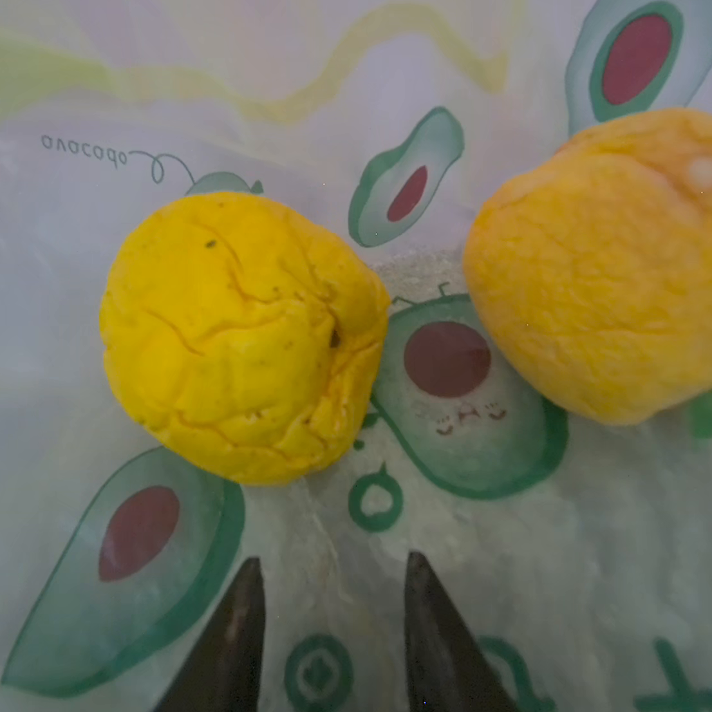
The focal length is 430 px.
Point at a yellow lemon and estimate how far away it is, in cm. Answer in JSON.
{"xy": [241, 337], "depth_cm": 8.9}
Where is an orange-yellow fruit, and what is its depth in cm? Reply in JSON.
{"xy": [646, 263], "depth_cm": 8.0}
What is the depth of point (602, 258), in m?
0.084
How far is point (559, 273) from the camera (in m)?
0.089
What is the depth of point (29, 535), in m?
0.134
